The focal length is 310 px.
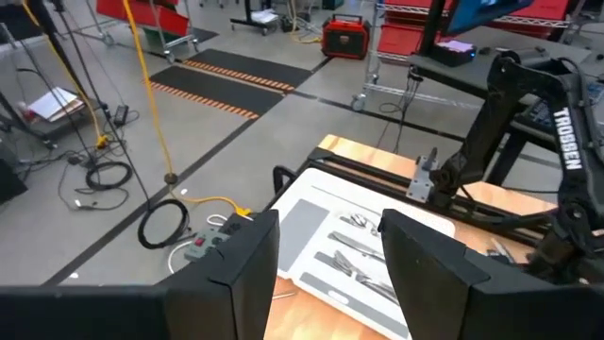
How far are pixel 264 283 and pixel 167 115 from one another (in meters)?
2.870

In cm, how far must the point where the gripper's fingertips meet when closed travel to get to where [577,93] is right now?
52.7

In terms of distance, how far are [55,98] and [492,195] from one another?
306.1cm

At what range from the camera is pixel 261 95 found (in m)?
2.898

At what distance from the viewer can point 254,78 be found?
10.314 ft

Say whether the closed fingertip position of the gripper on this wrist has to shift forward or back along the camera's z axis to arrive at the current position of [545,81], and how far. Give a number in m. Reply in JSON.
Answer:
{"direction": "forward", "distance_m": 0.346}

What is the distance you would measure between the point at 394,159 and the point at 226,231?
0.606 m

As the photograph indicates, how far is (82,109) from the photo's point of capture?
2.459 metres

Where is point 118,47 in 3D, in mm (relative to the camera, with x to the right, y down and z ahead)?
(-2315, -1560, 3767)

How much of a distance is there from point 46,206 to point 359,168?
2.063m

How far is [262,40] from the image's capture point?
3945mm

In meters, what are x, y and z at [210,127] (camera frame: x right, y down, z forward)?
(-0.769, -0.378, 2.515)

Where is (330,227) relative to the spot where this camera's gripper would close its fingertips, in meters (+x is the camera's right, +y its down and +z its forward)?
(0.052, 0.108, 0.610)

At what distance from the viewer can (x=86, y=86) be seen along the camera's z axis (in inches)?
114.34

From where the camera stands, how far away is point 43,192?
1.991 meters

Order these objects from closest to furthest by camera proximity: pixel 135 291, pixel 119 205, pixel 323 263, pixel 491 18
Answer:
pixel 135 291 → pixel 323 263 → pixel 491 18 → pixel 119 205

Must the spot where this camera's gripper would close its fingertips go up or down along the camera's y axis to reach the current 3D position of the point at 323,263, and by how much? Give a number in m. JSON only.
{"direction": "down", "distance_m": 0.174}

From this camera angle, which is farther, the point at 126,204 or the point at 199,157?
the point at 199,157

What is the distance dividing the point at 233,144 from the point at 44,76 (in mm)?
1981

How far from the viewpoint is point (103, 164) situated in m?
2.171

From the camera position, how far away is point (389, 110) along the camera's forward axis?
105.31 inches

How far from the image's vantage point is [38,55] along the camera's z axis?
126.43 inches

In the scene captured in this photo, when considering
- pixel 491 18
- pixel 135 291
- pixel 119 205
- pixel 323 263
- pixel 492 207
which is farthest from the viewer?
pixel 119 205

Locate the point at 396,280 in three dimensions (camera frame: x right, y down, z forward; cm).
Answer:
(2.8, 3.2, 9.2)

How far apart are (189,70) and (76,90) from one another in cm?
108.0

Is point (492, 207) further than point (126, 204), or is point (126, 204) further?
point (126, 204)

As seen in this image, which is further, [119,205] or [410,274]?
[119,205]
